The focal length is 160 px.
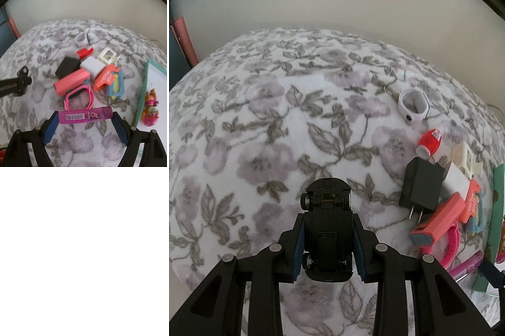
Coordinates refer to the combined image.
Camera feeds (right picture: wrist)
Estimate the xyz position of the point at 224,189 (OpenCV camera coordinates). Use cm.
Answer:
(-13.6, 2.4, 15.6)

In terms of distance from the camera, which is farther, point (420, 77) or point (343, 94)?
point (420, 77)

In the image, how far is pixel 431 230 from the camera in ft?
0.388

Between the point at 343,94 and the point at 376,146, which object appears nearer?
the point at 376,146

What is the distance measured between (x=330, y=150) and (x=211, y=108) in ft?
0.796

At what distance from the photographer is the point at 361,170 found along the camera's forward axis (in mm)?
179

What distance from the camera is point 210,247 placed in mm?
125

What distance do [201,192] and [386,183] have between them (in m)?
0.237

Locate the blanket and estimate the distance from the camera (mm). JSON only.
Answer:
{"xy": [265, 134], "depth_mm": 190}

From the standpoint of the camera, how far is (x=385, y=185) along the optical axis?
0.174 m

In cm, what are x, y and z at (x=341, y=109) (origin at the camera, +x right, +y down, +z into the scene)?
(0.7, -8.3, 21.5)

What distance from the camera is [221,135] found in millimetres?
187

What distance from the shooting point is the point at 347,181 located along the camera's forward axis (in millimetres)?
172

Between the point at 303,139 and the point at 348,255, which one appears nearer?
the point at 348,255

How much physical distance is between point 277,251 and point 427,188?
15.0cm

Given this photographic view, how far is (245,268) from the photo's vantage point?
0.193 ft

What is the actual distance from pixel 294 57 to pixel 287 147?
24.1 cm

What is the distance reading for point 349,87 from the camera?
9.39 inches
